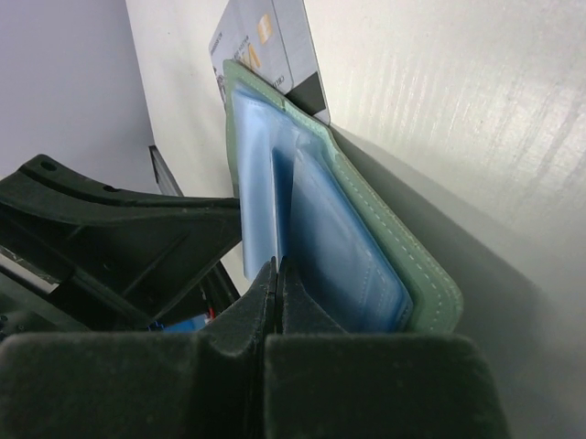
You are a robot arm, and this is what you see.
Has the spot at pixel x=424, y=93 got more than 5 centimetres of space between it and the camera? Yes.
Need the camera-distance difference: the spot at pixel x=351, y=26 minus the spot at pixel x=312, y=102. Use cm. -2.7 centimetres.
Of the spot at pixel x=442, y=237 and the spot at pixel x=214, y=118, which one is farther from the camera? The spot at pixel x=214, y=118.
